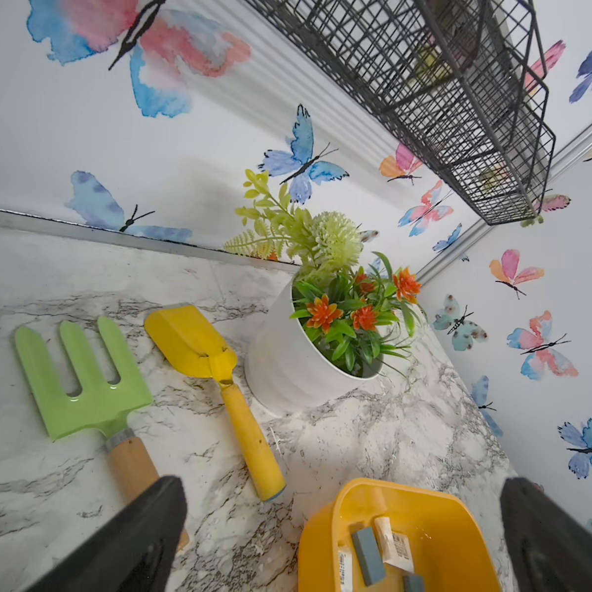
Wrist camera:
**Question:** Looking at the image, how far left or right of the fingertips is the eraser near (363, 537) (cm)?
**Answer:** 2.4 cm right

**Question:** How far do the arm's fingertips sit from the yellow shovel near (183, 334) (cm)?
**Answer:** 27.3 cm

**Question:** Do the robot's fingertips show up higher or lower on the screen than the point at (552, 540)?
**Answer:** higher

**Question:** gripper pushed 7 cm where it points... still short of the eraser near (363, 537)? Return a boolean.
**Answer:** true

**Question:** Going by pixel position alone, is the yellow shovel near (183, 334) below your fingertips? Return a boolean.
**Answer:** false

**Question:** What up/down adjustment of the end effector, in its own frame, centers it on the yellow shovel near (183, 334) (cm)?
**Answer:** 8.4 cm down

